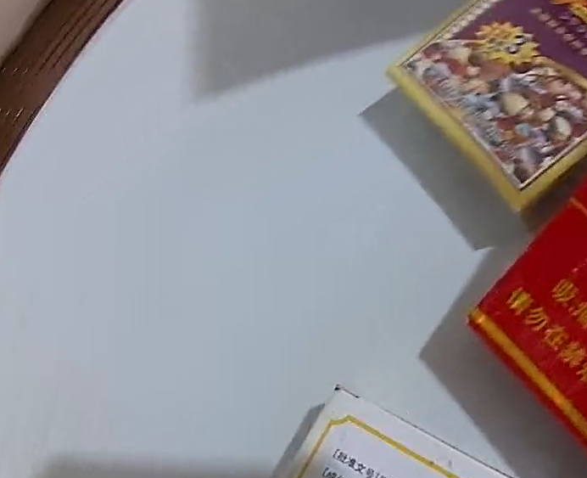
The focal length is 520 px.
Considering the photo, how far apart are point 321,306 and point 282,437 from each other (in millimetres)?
35

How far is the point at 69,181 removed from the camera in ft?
0.63

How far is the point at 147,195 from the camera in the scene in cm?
17.2

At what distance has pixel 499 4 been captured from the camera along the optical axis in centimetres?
12.5

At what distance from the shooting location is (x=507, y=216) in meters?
0.13

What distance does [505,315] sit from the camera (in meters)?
0.10

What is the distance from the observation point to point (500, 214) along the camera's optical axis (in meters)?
0.13

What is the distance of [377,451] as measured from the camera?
9.9 cm

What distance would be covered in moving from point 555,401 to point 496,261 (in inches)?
1.69

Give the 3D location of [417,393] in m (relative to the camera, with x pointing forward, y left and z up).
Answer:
(0.118, -0.029, -0.037)

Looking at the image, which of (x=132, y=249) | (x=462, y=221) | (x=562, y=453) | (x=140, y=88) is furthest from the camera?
(x=140, y=88)

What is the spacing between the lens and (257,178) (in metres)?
0.16

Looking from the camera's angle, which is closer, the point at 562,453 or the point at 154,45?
the point at 562,453

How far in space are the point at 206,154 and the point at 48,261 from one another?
70 millimetres

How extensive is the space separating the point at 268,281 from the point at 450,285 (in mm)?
49

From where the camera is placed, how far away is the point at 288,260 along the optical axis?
14.4cm

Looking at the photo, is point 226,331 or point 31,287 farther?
point 31,287

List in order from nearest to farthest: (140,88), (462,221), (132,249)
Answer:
(462,221)
(132,249)
(140,88)

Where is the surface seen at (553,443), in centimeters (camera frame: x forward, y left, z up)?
(10.2, -6.0, -4.6)

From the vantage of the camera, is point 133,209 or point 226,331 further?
point 133,209

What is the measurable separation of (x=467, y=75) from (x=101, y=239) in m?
0.12

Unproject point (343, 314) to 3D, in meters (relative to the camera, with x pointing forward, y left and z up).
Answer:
(0.132, -0.013, -0.019)

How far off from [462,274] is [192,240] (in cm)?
8.0
